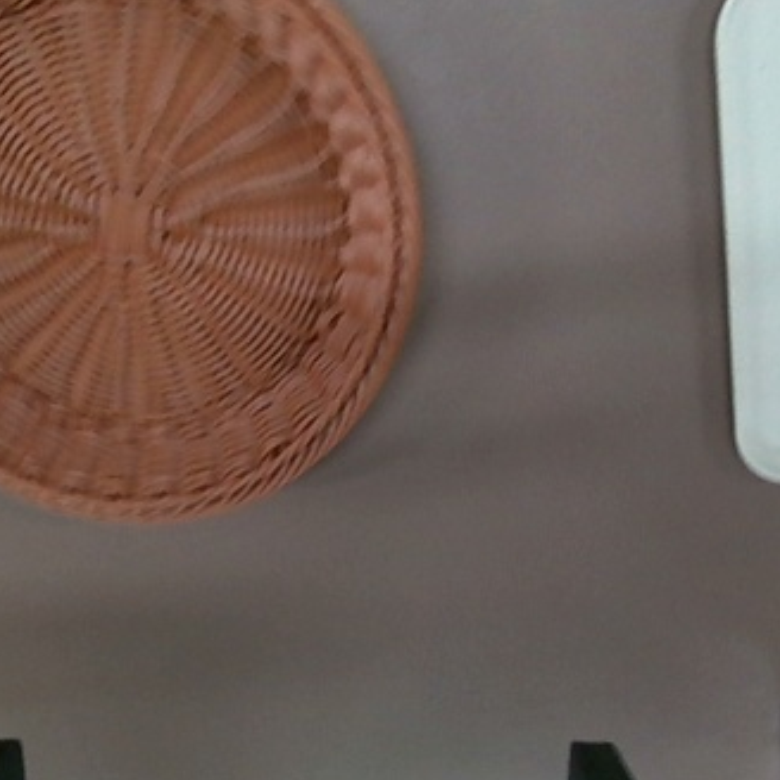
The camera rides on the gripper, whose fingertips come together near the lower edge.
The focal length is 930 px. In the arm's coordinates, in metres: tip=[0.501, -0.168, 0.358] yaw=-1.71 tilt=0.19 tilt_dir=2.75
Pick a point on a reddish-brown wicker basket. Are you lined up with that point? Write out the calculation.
Reddish-brown wicker basket: pixel (110, 198)
Where the gripper would land: (371, 355)
Error right in the image ≈ -0.132 m
Error up in the image ≈ 0.072 m
Image right, in the arm's axes = (cos(yaw), sin(yaw)) = (cos(-1.71), sin(-1.71)) = (-0.139, -0.990)
Image up, in the arm's axes = (-sin(yaw), cos(yaw)) = (0.990, -0.139)
Move = error right * image right + error up * image up = -0.132 * (-0.139, -0.990) + 0.072 * (0.990, -0.139) = (0.090, 0.121) m
New position = tip + move = (0.501, -0.168) + (0.090, 0.121) = (0.591, -0.047) m
Distance to move = sqrt(0.090^2 + 0.121^2) = 0.151 m
Lined up (within 0.02 m)? 0.151 >= 0.02, so no
